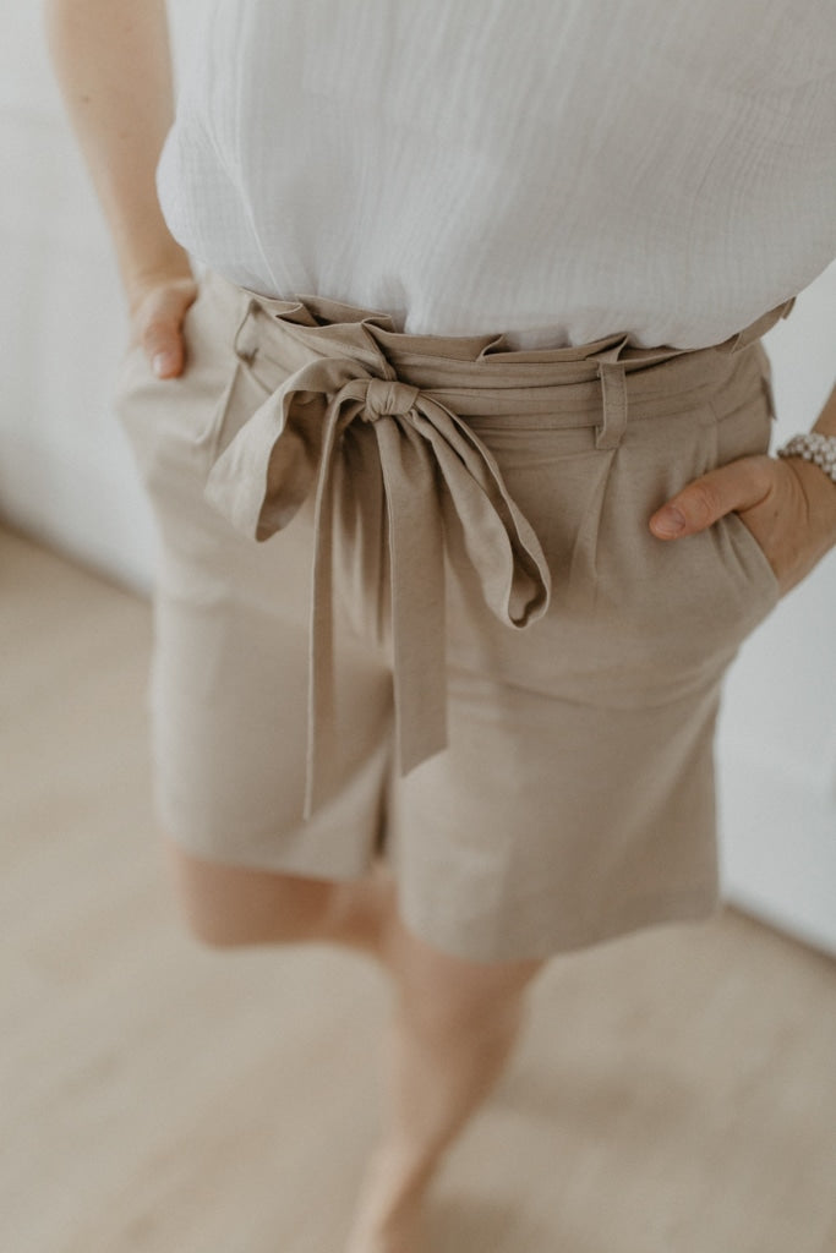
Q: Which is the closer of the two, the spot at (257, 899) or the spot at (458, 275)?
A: The spot at (458, 275).
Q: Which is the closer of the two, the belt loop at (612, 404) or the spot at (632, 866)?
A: The belt loop at (612, 404).
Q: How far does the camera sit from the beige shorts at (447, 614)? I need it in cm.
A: 104.8 centimeters.
